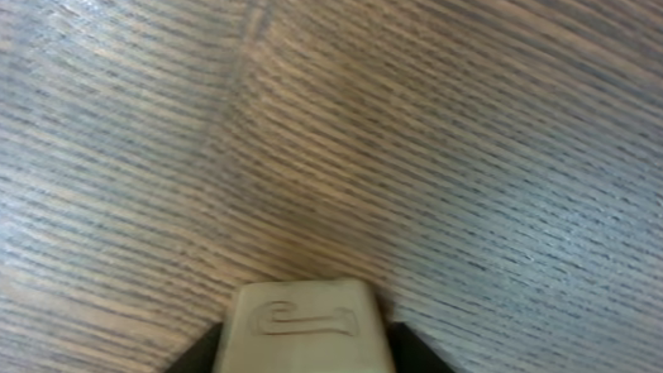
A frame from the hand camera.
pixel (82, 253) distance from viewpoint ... 9 cm
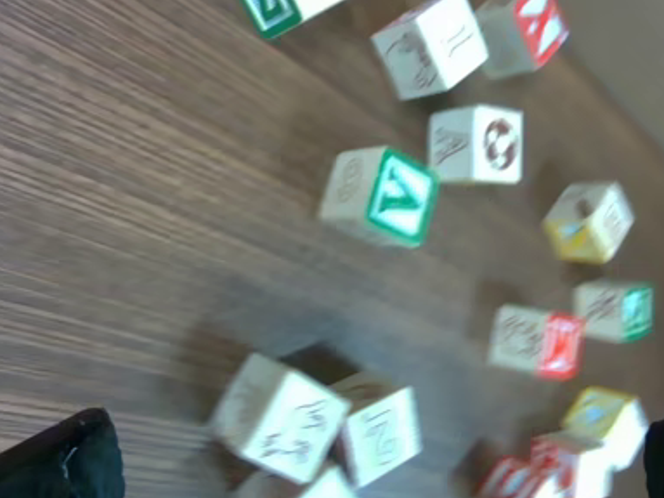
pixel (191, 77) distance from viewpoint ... 20 cm
